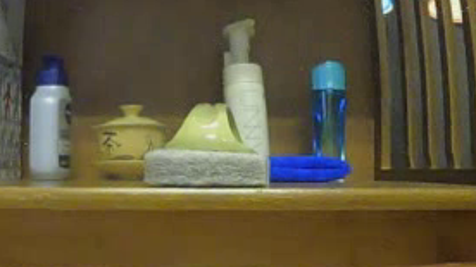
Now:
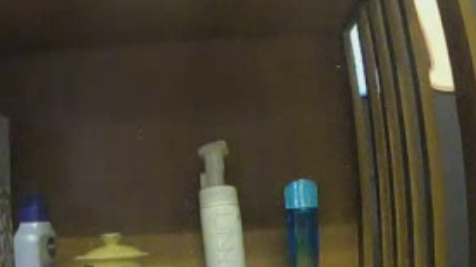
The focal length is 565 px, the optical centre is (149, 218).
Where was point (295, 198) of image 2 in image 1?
[324, 79]
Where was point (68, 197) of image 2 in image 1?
[81, 76]
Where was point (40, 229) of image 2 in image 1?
[58, 93]
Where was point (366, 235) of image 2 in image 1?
[386, 130]
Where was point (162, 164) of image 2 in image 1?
[180, 53]
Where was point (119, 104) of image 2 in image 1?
out of view
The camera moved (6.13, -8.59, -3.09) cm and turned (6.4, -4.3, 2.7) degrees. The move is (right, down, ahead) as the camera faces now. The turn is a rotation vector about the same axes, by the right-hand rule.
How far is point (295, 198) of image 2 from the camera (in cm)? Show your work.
Match in image 1: (324, 79)
Lens distortion: too large to triangulate
Depth by eye ≈ 58.8 cm
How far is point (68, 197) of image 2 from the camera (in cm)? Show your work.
Match in image 1: (81, 76)
Lens distortion: too large to triangulate
Depth by eye ≈ 71.5 cm
